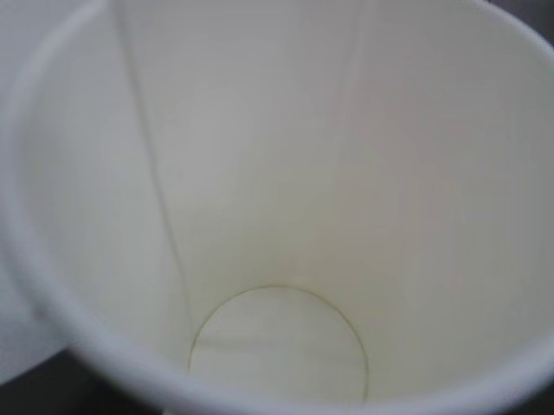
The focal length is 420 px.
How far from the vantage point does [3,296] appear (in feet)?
0.663

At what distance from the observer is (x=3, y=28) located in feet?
1.123

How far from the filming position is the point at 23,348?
186 millimetres

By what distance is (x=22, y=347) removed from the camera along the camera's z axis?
186 mm

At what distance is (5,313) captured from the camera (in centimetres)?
19.6

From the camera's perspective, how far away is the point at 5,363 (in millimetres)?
180
